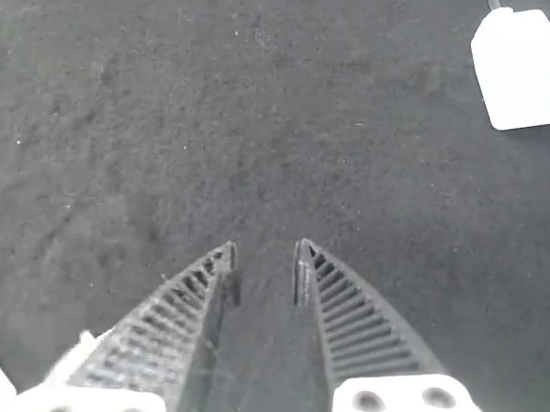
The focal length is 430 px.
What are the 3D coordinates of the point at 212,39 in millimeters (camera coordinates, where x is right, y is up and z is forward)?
(-32, 85, 222)

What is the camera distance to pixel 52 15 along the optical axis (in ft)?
0.78

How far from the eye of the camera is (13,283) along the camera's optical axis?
19.0 cm

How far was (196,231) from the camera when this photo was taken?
0.19m

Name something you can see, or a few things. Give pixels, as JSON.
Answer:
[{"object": "white outlet block", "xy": [527, 68]}]

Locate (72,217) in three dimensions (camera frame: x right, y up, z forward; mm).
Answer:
(-92, -5, 198)

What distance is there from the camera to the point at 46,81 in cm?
22.4

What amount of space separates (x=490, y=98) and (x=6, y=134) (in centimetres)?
23.1

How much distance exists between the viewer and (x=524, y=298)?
0.17 metres

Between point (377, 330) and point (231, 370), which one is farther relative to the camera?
point (231, 370)

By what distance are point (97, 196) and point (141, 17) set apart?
0.10m

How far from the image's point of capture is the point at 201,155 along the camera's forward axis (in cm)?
20.1

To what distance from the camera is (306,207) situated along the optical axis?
0.614ft

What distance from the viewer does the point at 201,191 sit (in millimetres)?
195

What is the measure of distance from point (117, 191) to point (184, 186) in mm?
31

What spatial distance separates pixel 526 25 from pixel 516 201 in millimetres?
75

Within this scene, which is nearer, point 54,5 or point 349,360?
point 349,360

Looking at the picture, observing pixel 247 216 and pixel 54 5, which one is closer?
pixel 247 216
